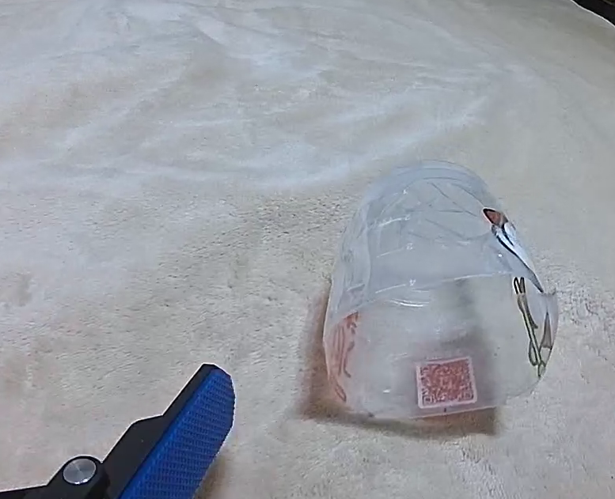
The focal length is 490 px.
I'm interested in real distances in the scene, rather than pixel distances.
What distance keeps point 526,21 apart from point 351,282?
758mm

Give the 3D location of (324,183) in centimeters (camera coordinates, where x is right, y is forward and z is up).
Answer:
(0.8, 24.0, 3.3)

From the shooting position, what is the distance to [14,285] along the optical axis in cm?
16.7

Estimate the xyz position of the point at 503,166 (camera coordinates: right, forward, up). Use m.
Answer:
(0.119, 0.278, 0.051)

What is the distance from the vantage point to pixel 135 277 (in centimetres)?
18.3

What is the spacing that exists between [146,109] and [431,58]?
26.7cm

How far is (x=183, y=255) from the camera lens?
19.4cm

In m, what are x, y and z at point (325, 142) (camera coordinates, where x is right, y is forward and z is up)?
(0.009, 0.269, 0.059)

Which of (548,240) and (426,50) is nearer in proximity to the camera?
(548,240)

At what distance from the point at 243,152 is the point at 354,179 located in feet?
0.196

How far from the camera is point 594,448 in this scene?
0.153 m

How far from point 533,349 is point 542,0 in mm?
1130

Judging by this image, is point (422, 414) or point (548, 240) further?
point (548, 240)

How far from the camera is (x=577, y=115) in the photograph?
384 mm

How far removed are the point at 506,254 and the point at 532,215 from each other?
0.140m

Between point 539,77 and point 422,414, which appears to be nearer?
point 422,414

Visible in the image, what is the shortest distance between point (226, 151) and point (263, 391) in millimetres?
135

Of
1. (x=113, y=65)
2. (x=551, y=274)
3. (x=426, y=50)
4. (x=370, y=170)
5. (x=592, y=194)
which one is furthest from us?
(x=426, y=50)

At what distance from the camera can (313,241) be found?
212mm

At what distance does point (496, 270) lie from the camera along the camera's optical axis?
0.121 meters

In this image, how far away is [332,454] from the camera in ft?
0.480

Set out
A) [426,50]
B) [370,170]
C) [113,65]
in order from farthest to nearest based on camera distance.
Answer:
[426,50], [113,65], [370,170]

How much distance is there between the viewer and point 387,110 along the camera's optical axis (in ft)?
1.014
